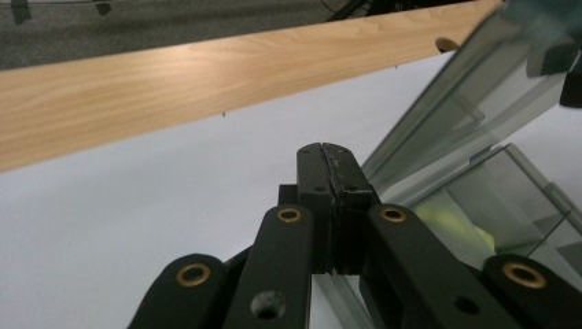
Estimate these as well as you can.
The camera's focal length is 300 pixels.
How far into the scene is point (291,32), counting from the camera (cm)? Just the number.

33.9

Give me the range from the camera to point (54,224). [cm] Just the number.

16.6

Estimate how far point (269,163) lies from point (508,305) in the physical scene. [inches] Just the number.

7.2

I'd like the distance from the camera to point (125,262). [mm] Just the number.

167

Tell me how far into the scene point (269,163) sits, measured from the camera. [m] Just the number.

0.223

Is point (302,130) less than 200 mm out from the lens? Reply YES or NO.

NO

